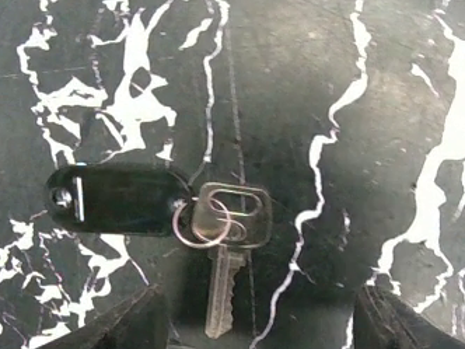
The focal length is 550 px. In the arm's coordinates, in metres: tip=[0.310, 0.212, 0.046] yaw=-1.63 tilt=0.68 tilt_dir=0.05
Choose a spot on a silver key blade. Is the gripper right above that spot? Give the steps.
Silver key blade: pixel (227, 258)
Spot straight below the gripper: (270, 263)
Offset right in the image ≈ -0.013 m
Offset up in the image ≈ 0.002 m
Image right, in the arm's axes = (cos(yaw), sin(yaw)) = (cos(-1.63), sin(-1.63)) = (-0.059, -0.998)
Image up, in the arm's axes = (-sin(yaw), cos(yaw)) = (0.998, -0.059)
Move = offset right × image right + offset up × image up = -0.013 × (-0.059, -0.998) + 0.002 × (0.998, -0.059) = (0.003, 0.013) m
Target = tip + move = (0.310, 0.212) + (0.003, 0.013) = (0.313, 0.225) m
Distance to move = √(0.003² + 0.013²) = 0.013 m
Lined up (within 0.02 m)? 0.013 < 0.02, so yes
